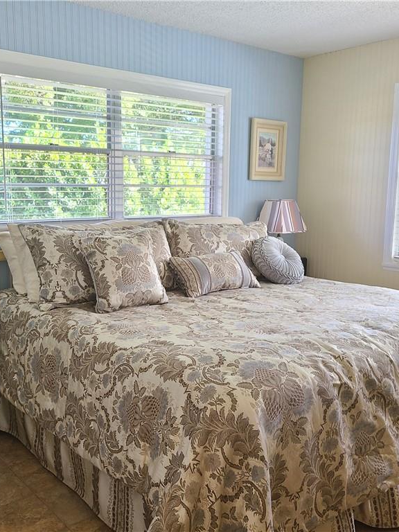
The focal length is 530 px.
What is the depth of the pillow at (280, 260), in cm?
336.9
